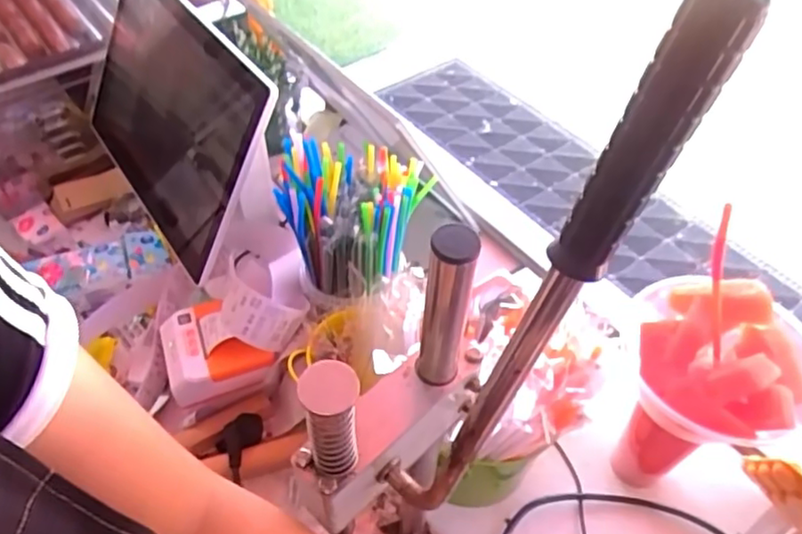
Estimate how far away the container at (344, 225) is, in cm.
69.8
